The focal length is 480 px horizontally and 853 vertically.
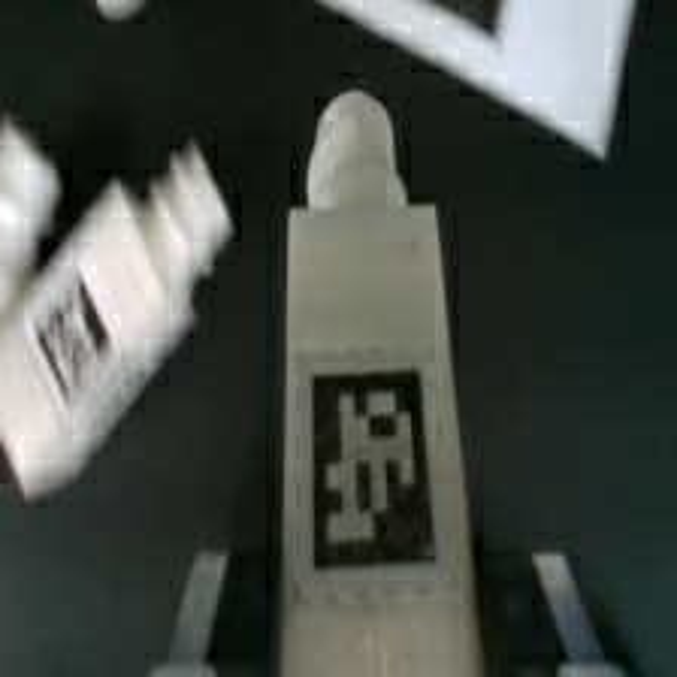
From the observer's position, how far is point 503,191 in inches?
7.97

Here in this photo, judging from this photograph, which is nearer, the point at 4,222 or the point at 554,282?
the point at 4,222

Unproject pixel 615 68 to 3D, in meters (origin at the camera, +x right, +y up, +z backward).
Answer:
(0.116, 0.064, -0.205)

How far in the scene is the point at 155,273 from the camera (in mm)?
170

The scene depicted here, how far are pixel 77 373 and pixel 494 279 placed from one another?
16.1 cm

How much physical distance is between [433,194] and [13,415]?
16.2cm

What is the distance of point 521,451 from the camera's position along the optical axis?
0.203 metres

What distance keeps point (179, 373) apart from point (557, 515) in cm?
16.2

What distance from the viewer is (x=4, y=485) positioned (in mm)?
194

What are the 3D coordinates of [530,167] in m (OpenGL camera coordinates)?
(0.079, 0.039, -0.203)

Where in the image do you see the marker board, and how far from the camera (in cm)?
(530, 55), 20.3 cm

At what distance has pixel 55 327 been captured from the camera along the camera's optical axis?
164 millimetres

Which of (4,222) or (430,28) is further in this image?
(430,28)

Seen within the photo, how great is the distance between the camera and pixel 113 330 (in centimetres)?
16.6

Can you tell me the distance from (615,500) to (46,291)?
22.6 cm

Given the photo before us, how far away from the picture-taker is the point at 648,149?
20.5cm

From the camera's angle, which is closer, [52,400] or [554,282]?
[52,400]

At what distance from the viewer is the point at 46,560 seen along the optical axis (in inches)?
7.66
